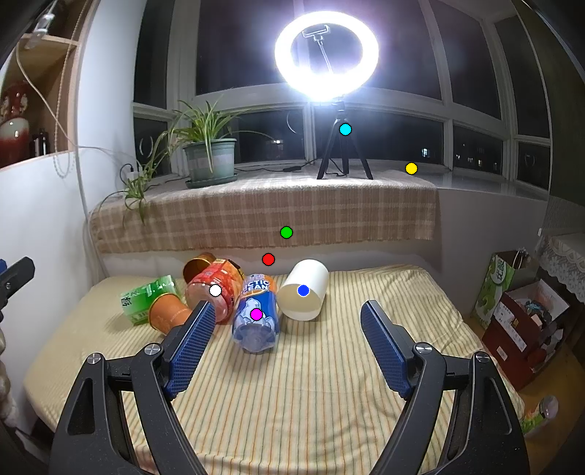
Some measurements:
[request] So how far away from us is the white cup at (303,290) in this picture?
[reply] The depth is 328 mm.
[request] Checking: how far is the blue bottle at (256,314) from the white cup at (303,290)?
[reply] About 82 mm, straight-line.
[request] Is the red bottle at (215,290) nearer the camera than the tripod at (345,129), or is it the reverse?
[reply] Going with the red bottle.
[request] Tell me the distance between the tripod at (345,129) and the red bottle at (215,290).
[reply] That's roughly 443 mm.
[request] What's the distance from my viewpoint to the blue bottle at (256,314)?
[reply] Somewhere near 281 mm.
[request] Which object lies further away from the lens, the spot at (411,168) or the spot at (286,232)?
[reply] The spot at (411,168) sits farther back.
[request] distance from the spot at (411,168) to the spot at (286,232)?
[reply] It's about 1041 mm.
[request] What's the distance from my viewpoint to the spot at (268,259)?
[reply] Approximately 498 mm.
